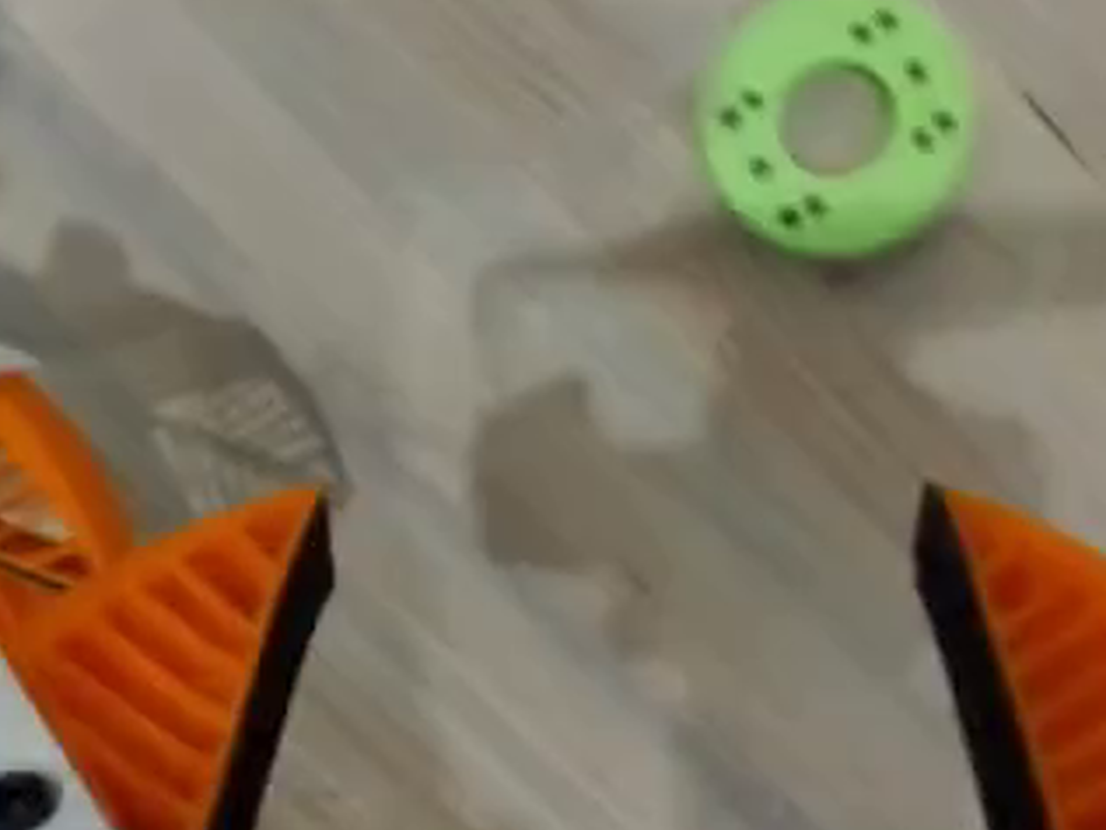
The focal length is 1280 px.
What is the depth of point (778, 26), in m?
0.411
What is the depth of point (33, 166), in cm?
44.8
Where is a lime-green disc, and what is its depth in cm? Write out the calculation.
Location: (855, 26)
Edges: (701, 120), (974, 120)
Size in the image = 974 - 701 = 273 px
Physical size ≈ 8.8 cm
Depth = focal length * physical size / size in the image = 1280 * 8.8 / 273 = 41.3 cm
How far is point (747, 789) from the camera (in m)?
0.474
